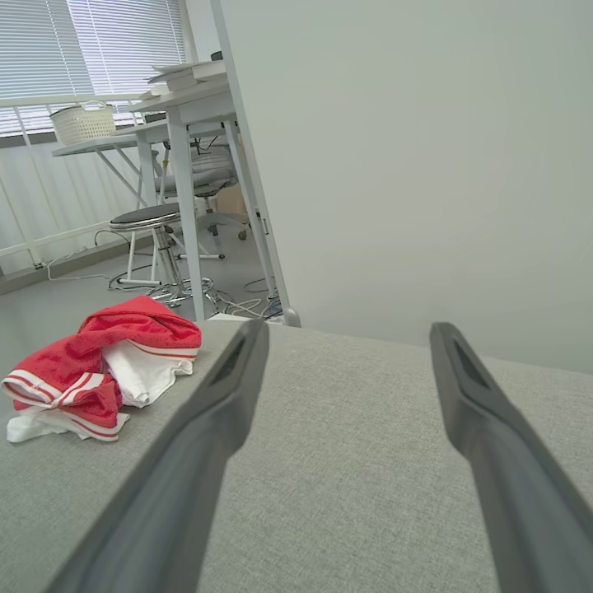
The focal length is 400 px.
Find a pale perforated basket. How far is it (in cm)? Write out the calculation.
Position in the image: (81, 124)
Opposite edges: (55, 129), (112, 116)
Span in the image = √((112 − 55)² + (129 − 116)²) = 58 px
Real span ≈ 28.4 cm
Depth = focal length × real span / span in the image = 400 × 28.4 / 58 = 195.9 cm
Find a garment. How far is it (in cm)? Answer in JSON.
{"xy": [133, 347], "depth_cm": 45.4}
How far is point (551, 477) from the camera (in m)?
0.064
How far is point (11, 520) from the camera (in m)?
0.314
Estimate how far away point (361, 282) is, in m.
0.765
